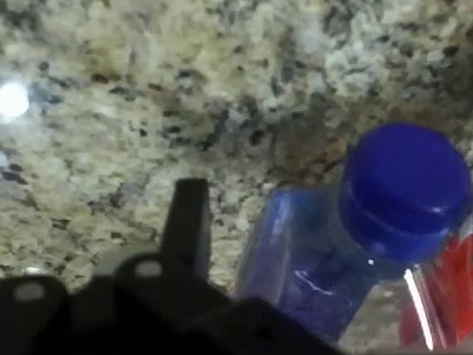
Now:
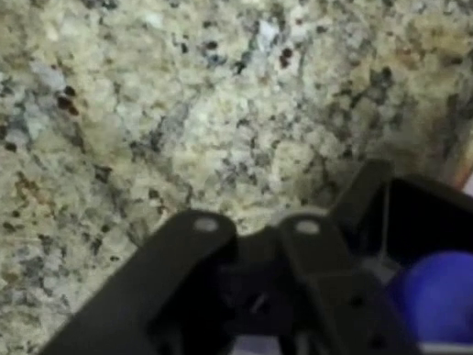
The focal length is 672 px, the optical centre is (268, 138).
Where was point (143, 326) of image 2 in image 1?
on the gripper
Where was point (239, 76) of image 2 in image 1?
[205, 152]
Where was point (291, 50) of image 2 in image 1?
[263, 132]
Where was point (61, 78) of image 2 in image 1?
[4, 158]
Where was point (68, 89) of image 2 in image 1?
[13, 166]
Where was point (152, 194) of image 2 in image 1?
[115, 235]
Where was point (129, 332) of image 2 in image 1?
on the gripper
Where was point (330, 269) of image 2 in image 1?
on the gripper
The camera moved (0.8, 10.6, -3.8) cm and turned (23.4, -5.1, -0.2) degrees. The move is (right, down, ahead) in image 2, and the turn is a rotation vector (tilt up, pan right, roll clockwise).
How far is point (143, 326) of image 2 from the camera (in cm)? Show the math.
Same point in image 1: it moves with the camera, so can't triangulate
Depth ≈ 9.8 cm
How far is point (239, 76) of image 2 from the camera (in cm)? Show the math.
Same point in image 1: (205, 152)
Lens distortion: small
Corrected for the turn = (205, 152) rotated by (-23.4, 5.1, 0.2) degrees = (262, 445)
Parallax in y = 445 − 76 = 369 px
Pixels from centre = 445 − 138 = 307 px
Depth = (focal length × move down − pixels from centre × move ahead) ÷ parallax = (672 × 10.6 − 307 × (-3.8)) ÷ 369 = (7123.2 − (-1166.6)) ÷ 369 = 8289.8 ÷ 369 = 22.5 cm
